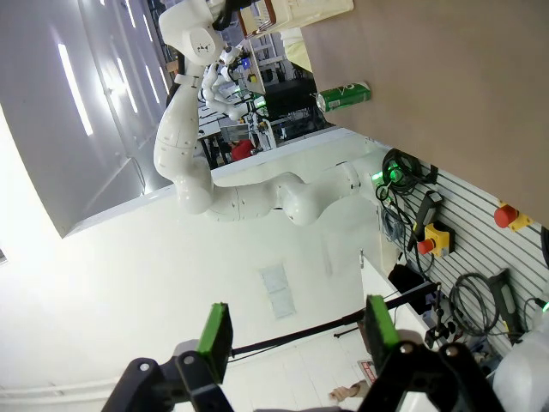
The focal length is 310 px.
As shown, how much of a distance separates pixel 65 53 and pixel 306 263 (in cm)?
307.3

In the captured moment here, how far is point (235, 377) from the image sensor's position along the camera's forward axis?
251.1cm

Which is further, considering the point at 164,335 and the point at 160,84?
the point at 160,84

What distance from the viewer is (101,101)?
3.07 meters

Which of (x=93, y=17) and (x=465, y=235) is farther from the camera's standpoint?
(x=93, y=17)

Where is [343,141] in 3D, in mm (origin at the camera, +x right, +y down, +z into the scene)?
(420, -470, 1949)

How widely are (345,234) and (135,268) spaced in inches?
59.58

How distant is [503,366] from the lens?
323 millimetres

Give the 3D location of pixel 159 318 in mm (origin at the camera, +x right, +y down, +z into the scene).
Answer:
(-916, 811, 2191)

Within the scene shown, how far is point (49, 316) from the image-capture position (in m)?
2.00

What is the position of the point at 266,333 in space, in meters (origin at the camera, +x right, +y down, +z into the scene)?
(-0.103, 1.001, 2.473)

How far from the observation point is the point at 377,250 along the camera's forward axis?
2342 millimetres

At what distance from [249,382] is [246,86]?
2.76m

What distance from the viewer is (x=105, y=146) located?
9.808 ft

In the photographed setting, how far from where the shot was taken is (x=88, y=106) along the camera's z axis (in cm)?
272.7

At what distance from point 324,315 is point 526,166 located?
2.39m

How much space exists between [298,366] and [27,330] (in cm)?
250.2

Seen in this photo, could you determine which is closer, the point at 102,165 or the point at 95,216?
the point at 95,216

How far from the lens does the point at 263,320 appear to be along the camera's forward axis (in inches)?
94.31

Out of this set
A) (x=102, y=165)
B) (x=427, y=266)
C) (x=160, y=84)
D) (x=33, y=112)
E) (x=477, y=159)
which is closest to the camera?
(x=477, y=159)

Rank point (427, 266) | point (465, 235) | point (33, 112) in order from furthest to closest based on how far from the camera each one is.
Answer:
point (33, 112) > point (427, 266) > point (465, 235)

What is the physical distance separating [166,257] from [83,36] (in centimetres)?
291.5

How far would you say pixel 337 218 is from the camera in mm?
2148
